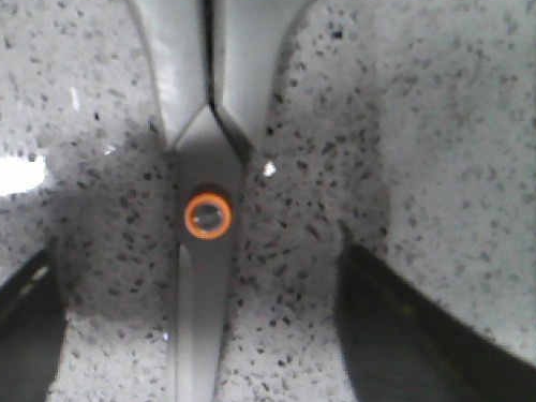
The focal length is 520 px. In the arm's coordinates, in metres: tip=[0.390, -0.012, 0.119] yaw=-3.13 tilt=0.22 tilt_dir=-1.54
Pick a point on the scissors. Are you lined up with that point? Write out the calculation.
Scissors: pixel (212, 36)
Spot straight below the gripper: (204, 279)
Offset right in the picture ≈ 0.004 m
Offset up in the picture ≈ 0.055 m
Picture right, in the arm's axes = (cos(yaw), sin(yaw)) = (cos(-3.13), sin(-3.13)) = (-1.000, -0.012)
Picture up, in the arm's axes = (-sin(yaw), cos(yaw)) = (0.012, -1.000)
Move = offset right × picture right + offset up × picture up = 0.004 × (-1.000, -0.012) + 0.055 × (0.012, -1.000) = (-0.003, -0.055) m
New position = tip + move = (0.390, -0.012) + (-0.003, -0.055) = (0.387, -0.067) m
Distance to move = √((-0.003)² + (-0.055)²) = 0.055 m
Lined up (within 0.02 m)? 0.055 ≥ 0.02, so no
